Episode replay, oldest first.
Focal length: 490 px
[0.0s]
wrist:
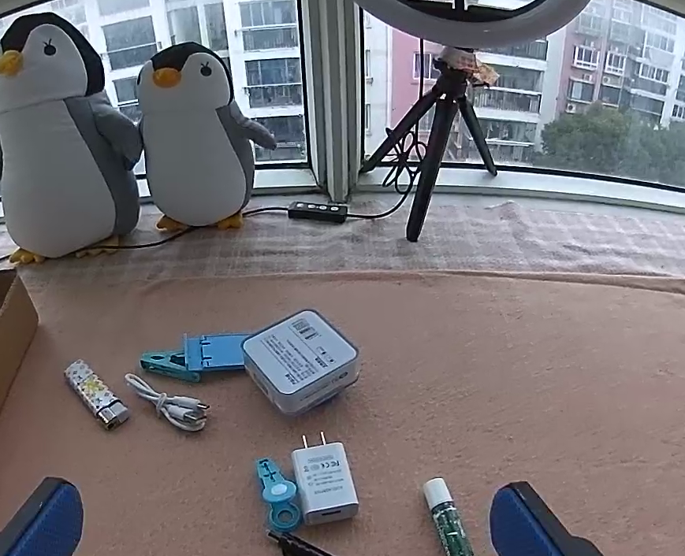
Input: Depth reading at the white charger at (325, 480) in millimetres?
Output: 292 mm
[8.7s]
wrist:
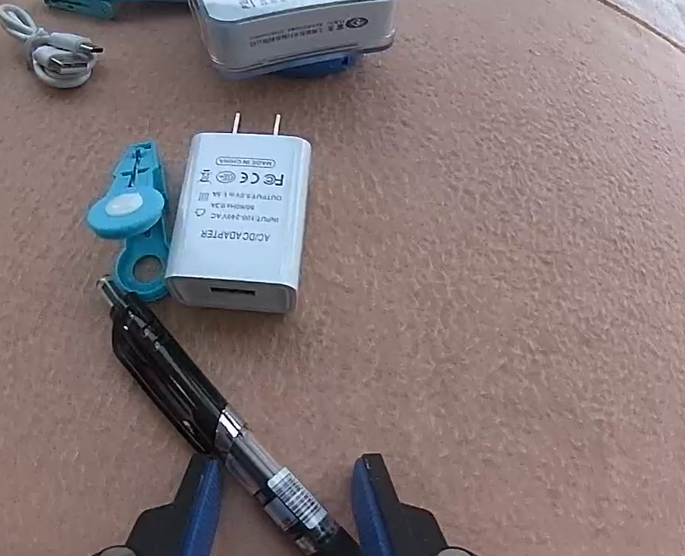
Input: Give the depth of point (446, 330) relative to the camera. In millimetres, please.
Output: 145 mm
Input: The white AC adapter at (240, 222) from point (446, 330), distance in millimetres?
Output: 68 mm
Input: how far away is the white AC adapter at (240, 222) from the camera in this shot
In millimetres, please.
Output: 127 mm
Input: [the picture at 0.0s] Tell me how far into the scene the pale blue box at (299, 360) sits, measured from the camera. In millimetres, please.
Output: 354 mm
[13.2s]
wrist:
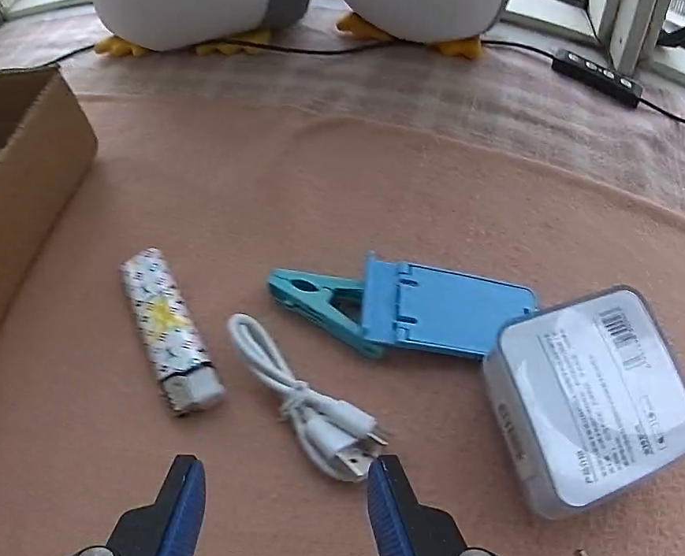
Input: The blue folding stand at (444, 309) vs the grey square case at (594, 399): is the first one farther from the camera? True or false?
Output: true
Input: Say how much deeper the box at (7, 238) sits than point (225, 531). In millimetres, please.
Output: 42 mm
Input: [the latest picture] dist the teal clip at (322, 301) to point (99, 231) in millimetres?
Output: 136 mm
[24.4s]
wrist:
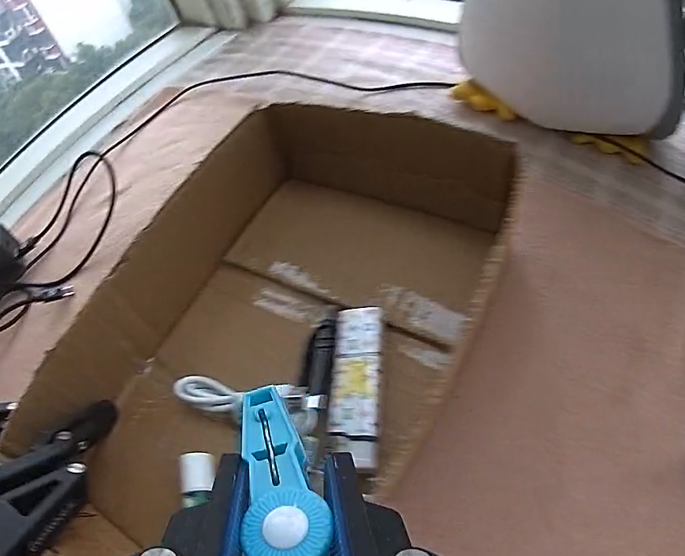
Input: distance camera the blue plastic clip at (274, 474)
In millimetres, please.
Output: 105 mm
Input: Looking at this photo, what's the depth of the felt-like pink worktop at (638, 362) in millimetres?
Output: 220 mm
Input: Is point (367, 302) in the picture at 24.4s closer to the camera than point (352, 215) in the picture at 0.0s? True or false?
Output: true
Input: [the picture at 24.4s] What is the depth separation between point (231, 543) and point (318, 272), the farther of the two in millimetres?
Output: 202 mm
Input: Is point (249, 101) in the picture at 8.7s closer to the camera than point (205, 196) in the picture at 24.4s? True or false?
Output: true
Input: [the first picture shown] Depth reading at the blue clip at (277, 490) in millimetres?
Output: 280 mm
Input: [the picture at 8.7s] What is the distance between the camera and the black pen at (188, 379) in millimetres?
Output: 123 mm
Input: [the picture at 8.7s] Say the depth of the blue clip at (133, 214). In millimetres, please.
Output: 118 mm
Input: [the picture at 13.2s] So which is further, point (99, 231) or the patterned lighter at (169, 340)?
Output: point (99, 231)
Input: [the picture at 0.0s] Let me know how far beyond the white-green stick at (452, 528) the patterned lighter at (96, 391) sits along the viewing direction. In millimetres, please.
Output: 86 mm
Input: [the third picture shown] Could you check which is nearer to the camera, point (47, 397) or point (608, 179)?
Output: point (47, 397)
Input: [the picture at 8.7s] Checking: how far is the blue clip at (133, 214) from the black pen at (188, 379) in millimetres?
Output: 46 mm
